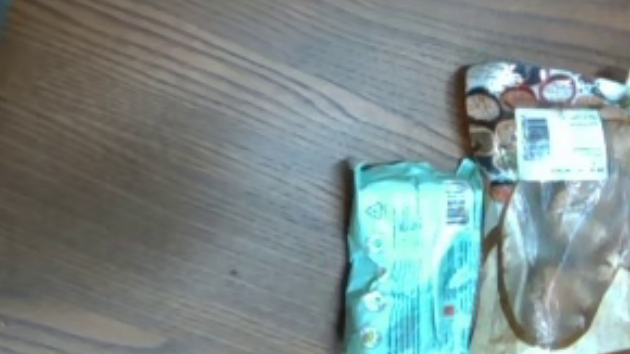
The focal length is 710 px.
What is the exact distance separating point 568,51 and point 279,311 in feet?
0.749

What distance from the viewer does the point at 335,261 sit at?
1.315 ft

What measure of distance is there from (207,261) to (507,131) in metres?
0.178

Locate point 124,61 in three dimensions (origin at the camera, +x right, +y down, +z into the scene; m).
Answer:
(-0.100, -0.061, 0.369)

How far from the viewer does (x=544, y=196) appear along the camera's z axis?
388 millimetres

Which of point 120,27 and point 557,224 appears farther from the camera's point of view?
point 557,224

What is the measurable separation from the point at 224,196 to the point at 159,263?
50 mm

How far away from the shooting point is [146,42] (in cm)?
37.1

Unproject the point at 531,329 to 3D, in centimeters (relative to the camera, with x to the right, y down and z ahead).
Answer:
(12.0, 8.4, 39.4)

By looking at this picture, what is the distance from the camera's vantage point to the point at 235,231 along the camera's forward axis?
388 millimetres

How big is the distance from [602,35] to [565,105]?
67mm

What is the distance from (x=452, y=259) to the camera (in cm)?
38.7

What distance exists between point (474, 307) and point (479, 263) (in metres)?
0.024

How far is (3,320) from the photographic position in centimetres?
36.9

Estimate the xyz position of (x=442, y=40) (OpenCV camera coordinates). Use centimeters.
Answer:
(7.3, -7.8, 40.2)

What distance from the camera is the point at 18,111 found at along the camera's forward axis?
36.1 cm

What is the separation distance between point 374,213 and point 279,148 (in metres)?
0.064

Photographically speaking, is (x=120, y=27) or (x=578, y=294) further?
(x=578, y=294)

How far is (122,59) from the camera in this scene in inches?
14.53

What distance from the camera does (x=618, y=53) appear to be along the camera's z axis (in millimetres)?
424
